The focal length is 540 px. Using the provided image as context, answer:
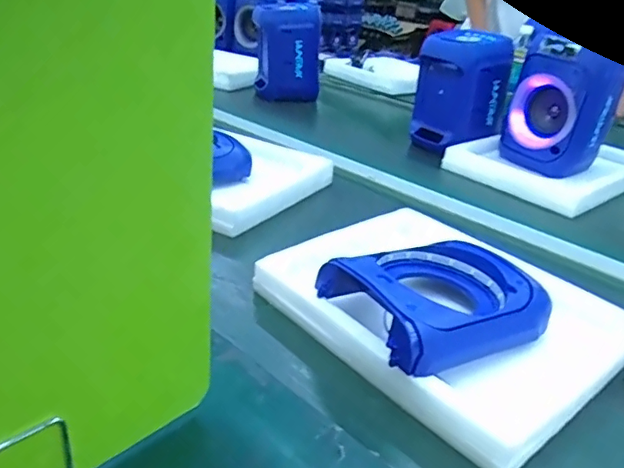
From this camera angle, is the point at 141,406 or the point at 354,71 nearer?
the point at 141,406

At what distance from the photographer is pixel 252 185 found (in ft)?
2.969

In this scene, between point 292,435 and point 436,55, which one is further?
point 436,55

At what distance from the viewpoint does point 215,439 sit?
0.446 meters

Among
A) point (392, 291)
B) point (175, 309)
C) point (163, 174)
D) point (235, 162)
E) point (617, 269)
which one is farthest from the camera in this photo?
point (235, 162)

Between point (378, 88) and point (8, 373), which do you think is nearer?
point (8, 373)

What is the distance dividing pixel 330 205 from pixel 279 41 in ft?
1.807

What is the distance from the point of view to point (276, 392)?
0.509m

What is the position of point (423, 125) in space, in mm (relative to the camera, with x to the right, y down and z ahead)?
(238, -230, 1145)

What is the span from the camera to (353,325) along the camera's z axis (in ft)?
1.909

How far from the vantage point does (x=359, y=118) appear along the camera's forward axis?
1.355 meters

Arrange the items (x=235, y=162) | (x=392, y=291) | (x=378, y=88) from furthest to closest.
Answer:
(x=378, y=88)
(x=235, y=162)
(x=392, y=291)

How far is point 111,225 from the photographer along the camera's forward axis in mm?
328

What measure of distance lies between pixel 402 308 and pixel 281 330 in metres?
0.172

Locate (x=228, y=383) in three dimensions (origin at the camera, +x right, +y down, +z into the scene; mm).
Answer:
(-78, 140, 501)

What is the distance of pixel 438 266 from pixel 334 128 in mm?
784

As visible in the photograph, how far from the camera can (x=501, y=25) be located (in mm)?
1527

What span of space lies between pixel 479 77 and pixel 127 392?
87.9cm

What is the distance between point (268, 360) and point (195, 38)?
37.7cm

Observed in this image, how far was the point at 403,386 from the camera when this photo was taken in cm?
49.6

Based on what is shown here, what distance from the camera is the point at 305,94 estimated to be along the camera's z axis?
4.564ft

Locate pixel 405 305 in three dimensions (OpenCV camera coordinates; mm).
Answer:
(88, 68, 505)

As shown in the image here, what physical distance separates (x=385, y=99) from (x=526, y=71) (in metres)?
0.486
